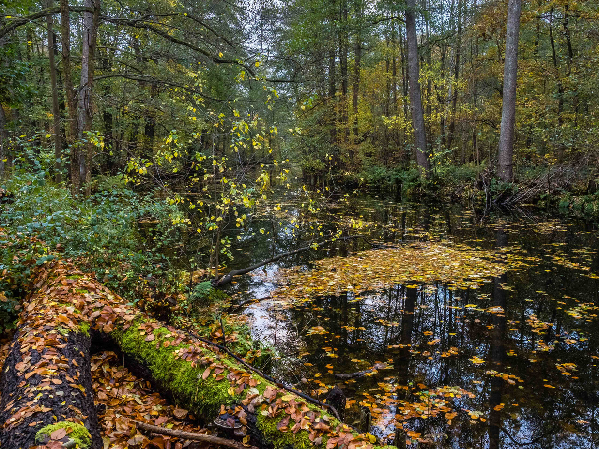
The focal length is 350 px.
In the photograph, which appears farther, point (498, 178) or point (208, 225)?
point (498, 178)

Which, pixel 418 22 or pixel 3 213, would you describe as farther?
pixel 418 22

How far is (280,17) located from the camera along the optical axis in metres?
7.67

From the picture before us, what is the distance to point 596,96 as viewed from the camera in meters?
13.8

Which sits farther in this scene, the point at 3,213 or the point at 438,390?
the point at 3,213

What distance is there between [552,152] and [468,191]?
6.13m

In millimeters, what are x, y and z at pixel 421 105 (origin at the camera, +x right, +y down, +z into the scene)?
(6238, -6050, 17672)

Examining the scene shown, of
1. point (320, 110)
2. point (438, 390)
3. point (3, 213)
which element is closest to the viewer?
point (438, 390)

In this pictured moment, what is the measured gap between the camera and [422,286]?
6.46 metres

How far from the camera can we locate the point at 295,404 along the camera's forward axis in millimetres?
2508

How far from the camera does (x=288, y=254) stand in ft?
26.8

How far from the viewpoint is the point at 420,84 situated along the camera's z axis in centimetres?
2242

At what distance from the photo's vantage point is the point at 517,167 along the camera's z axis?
699 inches

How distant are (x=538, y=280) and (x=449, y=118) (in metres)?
20.7

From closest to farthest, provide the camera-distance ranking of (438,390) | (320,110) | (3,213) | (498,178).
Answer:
(438,390)
(3,213)
(498,178)
(320,110)

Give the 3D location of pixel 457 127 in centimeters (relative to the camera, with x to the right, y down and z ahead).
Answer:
(1136, -696, 2476)

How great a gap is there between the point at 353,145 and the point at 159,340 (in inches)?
839

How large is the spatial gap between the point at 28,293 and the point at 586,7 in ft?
64.9

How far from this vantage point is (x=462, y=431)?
3.01 meters

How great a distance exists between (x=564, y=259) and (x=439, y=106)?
16629 mm

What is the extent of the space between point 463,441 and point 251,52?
572 centimetres

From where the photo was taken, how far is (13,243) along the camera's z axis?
13.2 feet

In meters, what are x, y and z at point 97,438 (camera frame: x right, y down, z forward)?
(-1.24, 1.33, 2.22)
